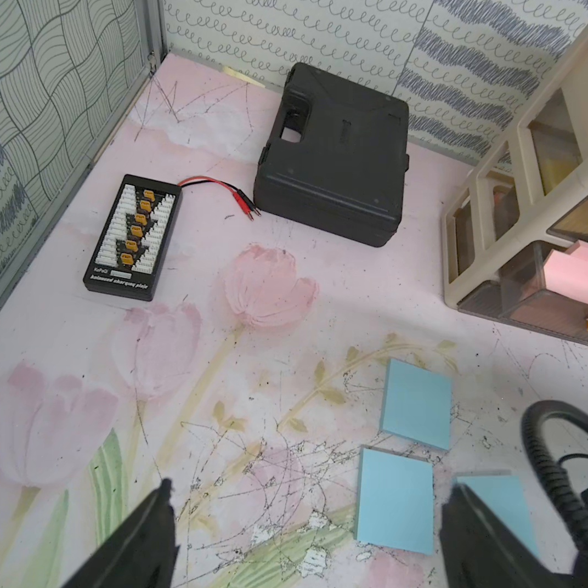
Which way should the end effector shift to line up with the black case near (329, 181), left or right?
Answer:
right
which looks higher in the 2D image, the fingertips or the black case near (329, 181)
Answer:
the black case near (329, 181)
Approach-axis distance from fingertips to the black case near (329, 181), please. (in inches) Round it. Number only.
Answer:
16
